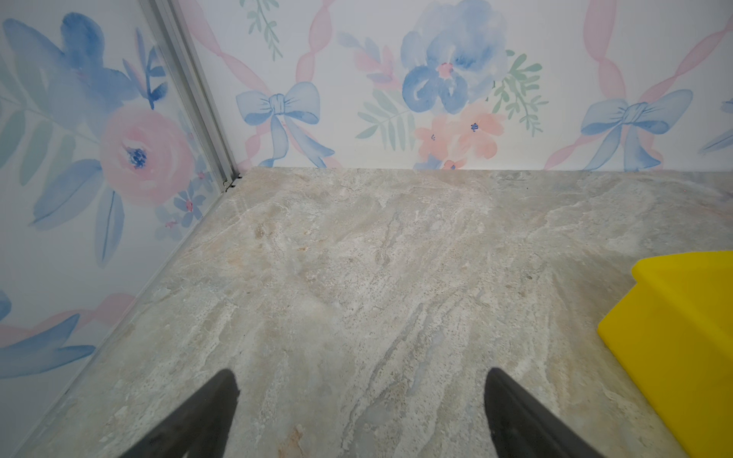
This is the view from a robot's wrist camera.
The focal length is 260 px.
> Tell me the along-axis distance from the gripper's tips to the yellow bin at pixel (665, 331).
1: 11 cm
2: 7 cm
2
> Sideways adjustment for the yellow bin?
1: left by 21 cm
2: right by 21 cm
2
